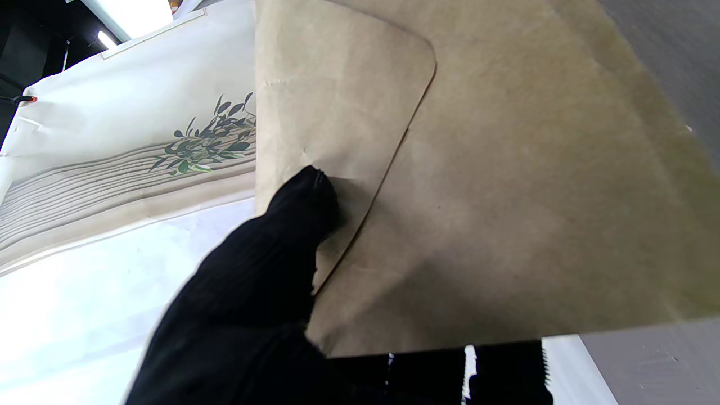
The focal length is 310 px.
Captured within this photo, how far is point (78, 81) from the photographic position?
3.421 ft

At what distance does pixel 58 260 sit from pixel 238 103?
54.7 centimetres

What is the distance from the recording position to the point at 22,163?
0.87 metres

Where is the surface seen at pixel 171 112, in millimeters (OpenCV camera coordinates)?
(-516, -278, 890)

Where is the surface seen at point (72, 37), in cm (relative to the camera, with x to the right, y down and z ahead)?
(-280.2, -172.7, 305.2)

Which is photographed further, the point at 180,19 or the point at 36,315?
the point at 180,19

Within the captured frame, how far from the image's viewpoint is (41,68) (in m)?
2.77

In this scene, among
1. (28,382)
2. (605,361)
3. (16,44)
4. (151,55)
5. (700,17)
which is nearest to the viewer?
(700,17)

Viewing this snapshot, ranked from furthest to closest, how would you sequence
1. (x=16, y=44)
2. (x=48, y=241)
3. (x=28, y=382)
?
(x=16, y=44) > (x=48, y=241) > (x=28, y=382)

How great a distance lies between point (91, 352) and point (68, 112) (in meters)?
0.88

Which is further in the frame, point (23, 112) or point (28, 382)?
point (23, 112)

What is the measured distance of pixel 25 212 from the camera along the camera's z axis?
0.73 metres

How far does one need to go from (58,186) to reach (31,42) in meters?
3.19

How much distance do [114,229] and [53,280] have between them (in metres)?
0.14

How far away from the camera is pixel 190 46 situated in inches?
39.11

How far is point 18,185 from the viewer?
80.4cm

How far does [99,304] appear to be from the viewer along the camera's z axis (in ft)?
1.78

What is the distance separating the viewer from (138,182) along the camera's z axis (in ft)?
2.34

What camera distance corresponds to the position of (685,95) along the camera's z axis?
0.19 meters

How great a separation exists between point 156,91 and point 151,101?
36mm

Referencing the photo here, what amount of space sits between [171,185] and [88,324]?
30.7cm

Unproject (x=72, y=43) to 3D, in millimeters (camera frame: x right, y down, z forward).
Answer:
(-2814, -1683, 3066)

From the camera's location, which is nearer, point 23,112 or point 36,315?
point 36,315
